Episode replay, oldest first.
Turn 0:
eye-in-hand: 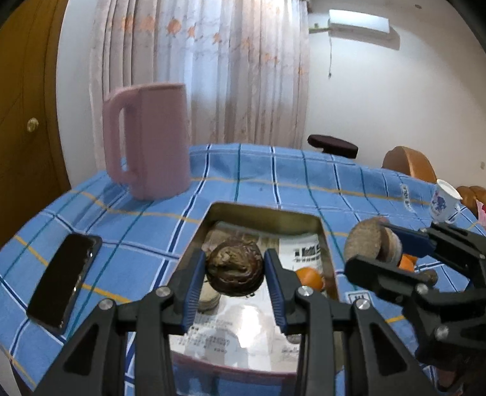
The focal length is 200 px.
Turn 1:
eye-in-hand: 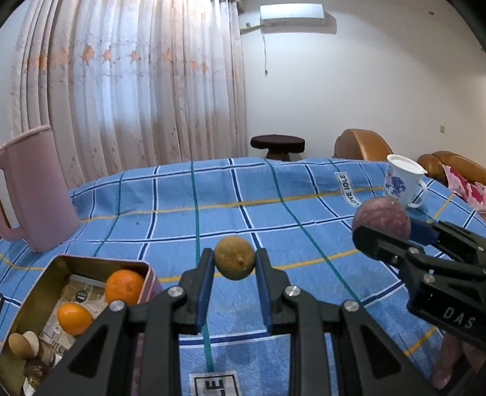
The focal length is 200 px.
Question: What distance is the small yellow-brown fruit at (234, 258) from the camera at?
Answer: About 11 centimetres

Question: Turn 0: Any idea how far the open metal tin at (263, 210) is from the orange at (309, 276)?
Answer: About 11 centimetres

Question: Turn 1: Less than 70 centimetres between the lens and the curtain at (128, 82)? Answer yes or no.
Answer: No

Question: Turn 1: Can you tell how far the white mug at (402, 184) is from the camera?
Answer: About 31 centimetres

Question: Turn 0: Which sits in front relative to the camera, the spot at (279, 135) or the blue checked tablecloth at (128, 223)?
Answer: The blue checked tablecloth at (128, 223)

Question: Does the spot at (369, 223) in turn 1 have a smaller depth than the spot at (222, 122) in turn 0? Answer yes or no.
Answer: Yes

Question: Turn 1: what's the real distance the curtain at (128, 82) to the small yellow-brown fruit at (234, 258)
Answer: About 126 centimetres

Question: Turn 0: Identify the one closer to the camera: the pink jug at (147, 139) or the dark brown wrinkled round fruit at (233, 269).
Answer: The dark brown wrinkled round fruit

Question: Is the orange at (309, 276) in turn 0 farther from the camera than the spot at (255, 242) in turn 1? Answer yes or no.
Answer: No

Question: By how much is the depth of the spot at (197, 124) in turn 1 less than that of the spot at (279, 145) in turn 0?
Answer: 52 centimetres

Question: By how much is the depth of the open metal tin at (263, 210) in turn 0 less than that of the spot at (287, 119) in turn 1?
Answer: 210 centimetres

